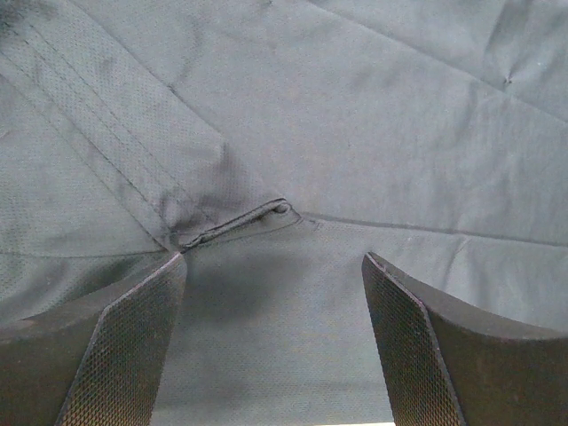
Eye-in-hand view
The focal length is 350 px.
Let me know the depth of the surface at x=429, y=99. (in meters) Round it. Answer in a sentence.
The surface at x=429, y=99 appears at a camera distance of 0.22 meters.
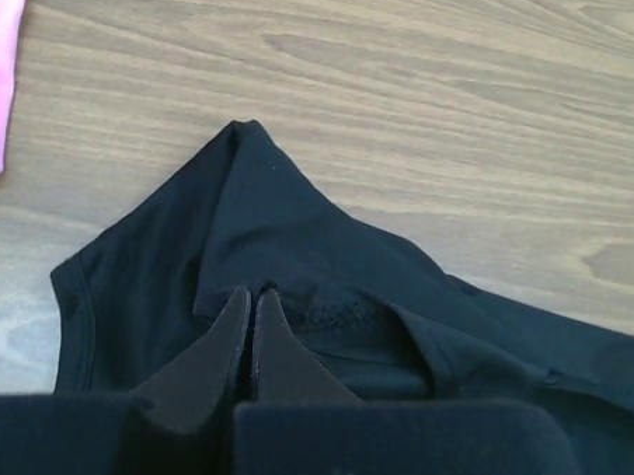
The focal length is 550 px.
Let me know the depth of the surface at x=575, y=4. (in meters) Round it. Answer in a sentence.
The surface at x=575, y=4 appears at a camera distance of 0.37 meters.
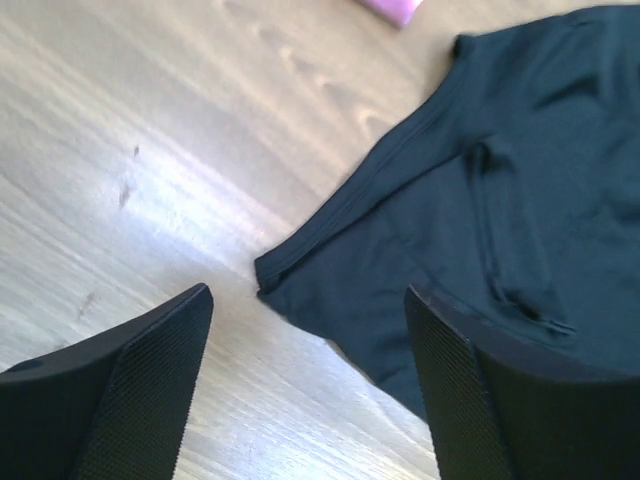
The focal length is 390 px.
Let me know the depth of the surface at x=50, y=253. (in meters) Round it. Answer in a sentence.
The surface at x=50, y=253 appears at a camera distance of 0.20 meters.
